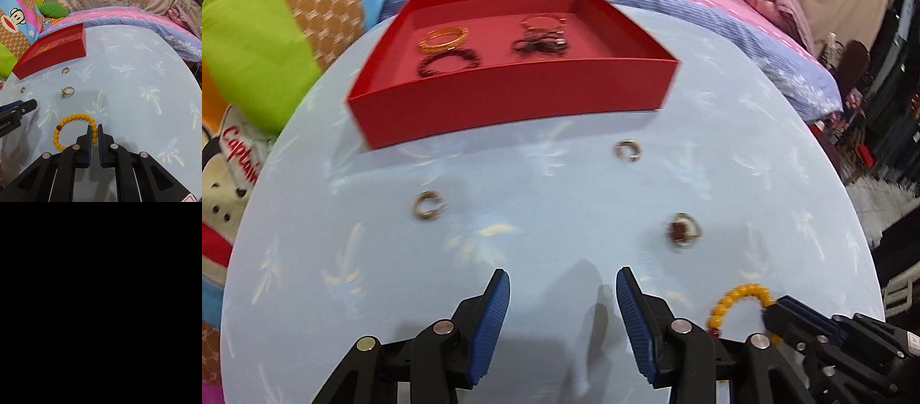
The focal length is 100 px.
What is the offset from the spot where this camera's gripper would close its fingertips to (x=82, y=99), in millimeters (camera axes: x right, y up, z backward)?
(-23, 44, -28)

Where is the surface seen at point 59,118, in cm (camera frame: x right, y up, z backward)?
(-6.6, -2.7, -14.2)

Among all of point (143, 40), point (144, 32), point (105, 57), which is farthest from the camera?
point (144, 32)

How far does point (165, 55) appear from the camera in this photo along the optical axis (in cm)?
19.9

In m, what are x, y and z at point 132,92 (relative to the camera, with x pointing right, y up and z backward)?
(0.052, 0.014, -0.150)

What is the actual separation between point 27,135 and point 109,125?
0.485 feet

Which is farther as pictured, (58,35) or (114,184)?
(58,35)

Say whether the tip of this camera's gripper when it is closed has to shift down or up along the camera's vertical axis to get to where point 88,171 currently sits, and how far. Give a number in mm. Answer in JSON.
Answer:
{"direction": "down", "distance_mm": 47}

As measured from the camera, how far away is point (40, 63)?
0.207 meters

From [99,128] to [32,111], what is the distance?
0.143 metres

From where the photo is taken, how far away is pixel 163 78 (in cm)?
15.7

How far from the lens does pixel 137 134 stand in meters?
0.115

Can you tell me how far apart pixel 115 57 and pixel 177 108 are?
0.549 feet

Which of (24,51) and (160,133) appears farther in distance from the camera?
(24,51)

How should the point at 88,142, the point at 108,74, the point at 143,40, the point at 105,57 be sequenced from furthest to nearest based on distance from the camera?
the point at 143,40, the point at 105,57, the point at 108,74, the point at 88,142

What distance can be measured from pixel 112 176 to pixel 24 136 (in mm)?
164

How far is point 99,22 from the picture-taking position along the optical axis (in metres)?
0.395

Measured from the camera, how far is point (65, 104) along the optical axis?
0.508 ft

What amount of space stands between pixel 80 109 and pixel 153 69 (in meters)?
0.163

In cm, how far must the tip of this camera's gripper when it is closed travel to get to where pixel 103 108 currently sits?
3.5

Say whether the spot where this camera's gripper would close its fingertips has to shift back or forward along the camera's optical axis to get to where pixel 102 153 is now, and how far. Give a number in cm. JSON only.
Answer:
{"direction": "back", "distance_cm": 5.9}

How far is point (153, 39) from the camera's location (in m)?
0.255

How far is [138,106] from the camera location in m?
0.136

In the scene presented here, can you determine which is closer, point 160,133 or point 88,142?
point 88,142

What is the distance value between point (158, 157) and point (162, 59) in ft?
0.704

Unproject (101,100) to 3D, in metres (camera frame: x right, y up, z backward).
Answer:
(0.000, 0.001, -0.150)

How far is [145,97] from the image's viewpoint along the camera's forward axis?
14.2cm
